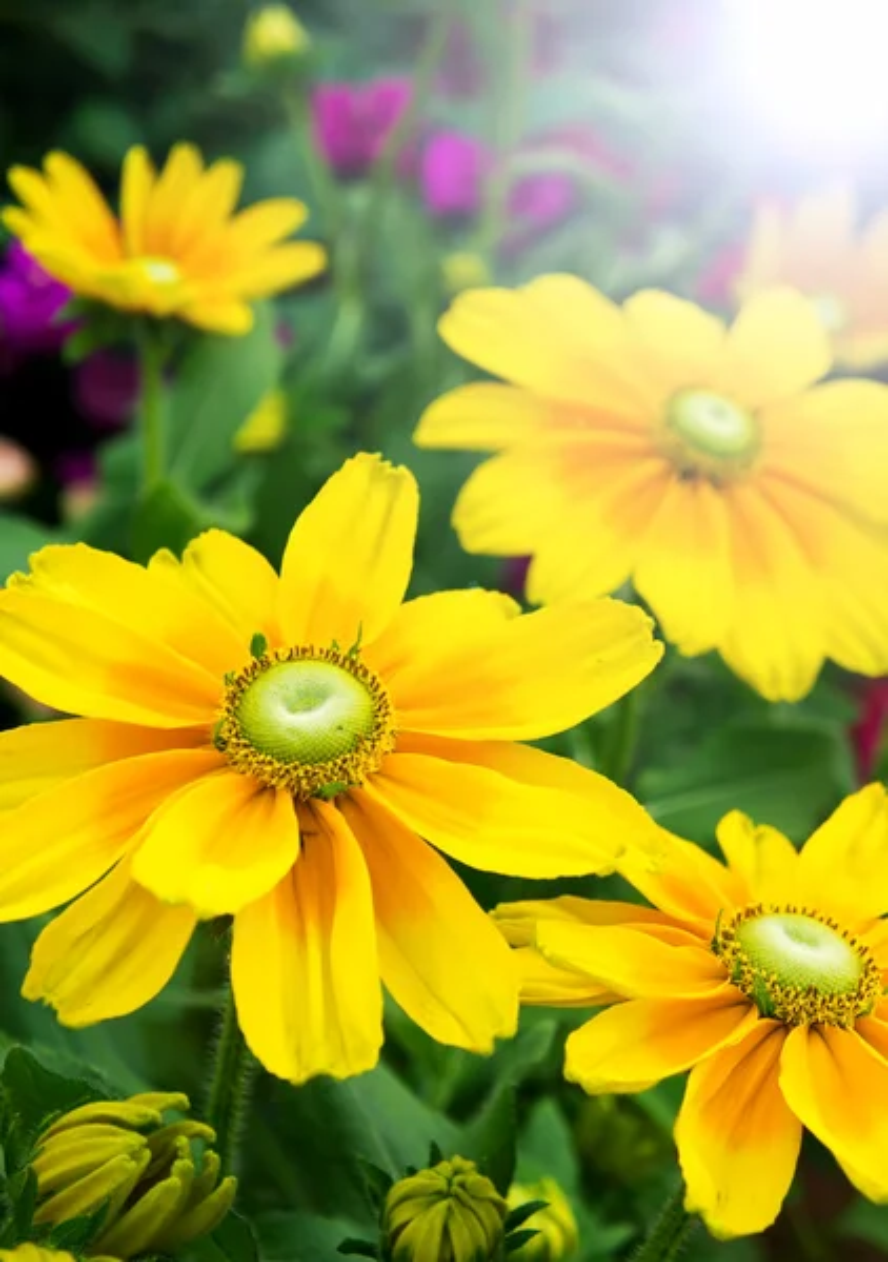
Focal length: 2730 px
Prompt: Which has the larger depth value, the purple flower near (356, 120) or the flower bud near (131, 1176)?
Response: the purple flower

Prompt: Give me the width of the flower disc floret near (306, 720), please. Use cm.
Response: 2.2 cm

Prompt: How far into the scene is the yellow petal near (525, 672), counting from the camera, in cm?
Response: 35.5 cm

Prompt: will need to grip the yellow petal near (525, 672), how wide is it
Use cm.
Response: 1.5 cm

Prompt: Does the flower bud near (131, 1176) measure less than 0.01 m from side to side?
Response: no

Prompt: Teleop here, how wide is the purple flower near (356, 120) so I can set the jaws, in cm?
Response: 3.0 cm

